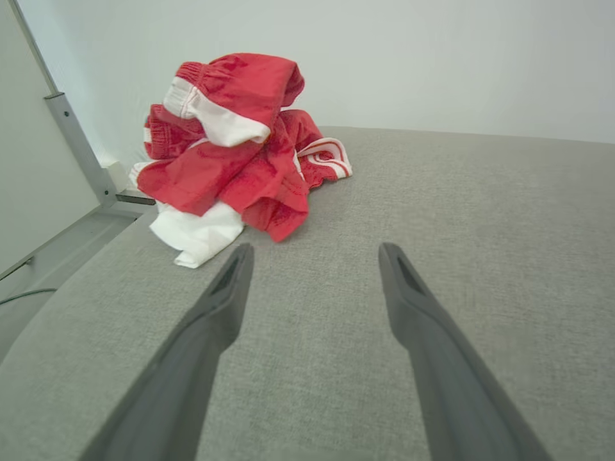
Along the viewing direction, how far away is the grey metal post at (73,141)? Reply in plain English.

Approximately 76.9 centimetres.

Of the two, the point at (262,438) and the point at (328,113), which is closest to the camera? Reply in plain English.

It's the point at (262,438).

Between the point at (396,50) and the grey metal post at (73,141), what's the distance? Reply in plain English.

approx 77.4 centimetres

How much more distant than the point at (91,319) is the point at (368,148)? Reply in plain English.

Roughly 16.9 centimetres farther from the camera.

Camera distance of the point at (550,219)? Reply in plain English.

About 25.2 centimetres.

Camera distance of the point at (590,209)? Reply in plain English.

I'd say 25.7 centimetres.

